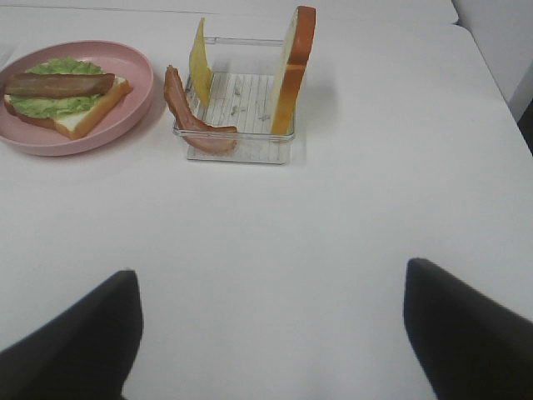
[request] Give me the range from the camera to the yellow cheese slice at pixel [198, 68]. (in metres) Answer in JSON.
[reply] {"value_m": 0.522}
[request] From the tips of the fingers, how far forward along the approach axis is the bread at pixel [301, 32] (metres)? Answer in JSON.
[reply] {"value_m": 0.350}
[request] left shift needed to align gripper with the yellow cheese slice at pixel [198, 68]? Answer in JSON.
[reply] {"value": true}
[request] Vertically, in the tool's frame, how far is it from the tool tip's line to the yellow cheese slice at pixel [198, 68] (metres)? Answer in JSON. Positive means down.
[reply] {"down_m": -0.022}
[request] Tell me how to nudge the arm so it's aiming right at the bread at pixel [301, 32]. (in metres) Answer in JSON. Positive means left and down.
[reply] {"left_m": -0.042, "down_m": -0.065}
